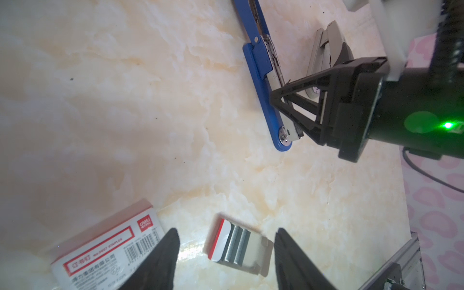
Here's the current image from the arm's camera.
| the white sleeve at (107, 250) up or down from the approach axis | down |
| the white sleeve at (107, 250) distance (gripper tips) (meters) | 0.097 |
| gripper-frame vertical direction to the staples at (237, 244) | down |
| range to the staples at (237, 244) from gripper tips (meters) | 0.107 |
